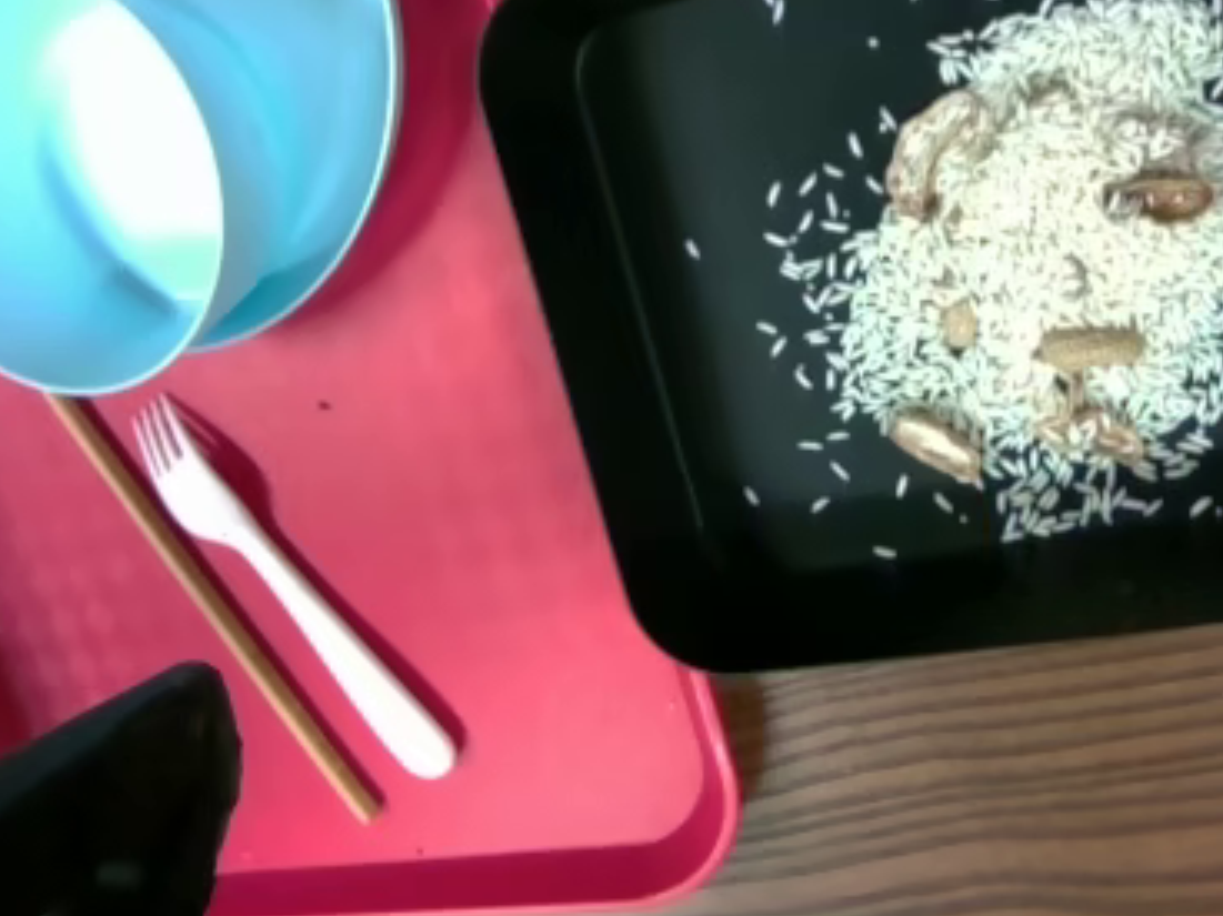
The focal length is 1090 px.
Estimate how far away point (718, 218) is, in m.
0.298
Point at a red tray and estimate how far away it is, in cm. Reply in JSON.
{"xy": [398, 414], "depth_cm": 33.8}
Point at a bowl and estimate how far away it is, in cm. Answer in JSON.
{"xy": [71, 228], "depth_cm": 33.9}
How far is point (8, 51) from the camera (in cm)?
31.3
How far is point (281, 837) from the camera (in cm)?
39.4
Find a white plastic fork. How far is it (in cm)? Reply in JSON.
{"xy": [211, 514], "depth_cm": 35.3}
